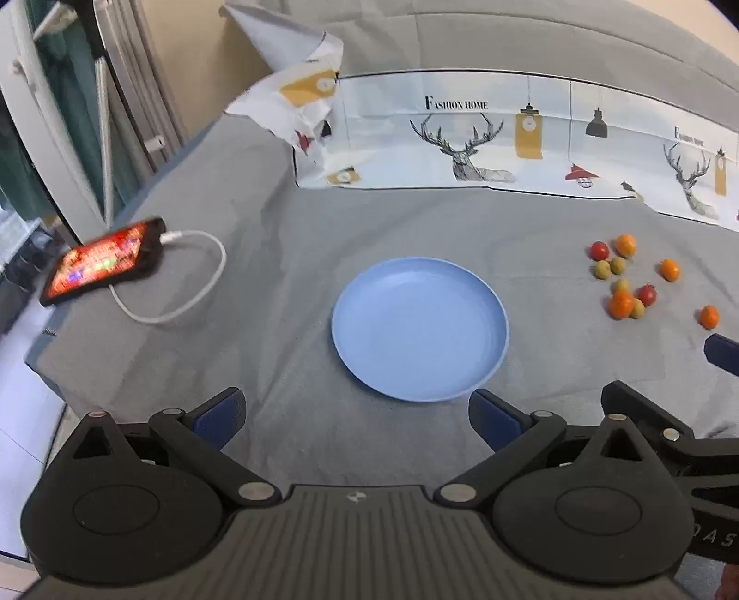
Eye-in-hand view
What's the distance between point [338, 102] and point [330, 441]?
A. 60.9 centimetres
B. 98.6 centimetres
A. 60.9 centimetres

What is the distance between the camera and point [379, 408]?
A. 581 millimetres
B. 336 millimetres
B. 336 millimetres

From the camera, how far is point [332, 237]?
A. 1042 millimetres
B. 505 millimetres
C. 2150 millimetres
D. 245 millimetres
B. 505 millimetres

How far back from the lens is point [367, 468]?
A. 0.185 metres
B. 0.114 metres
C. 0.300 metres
C. 0.300 metres

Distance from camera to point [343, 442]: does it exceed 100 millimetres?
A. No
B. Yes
B. Yes

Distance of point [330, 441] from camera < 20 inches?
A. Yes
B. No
A. Yes

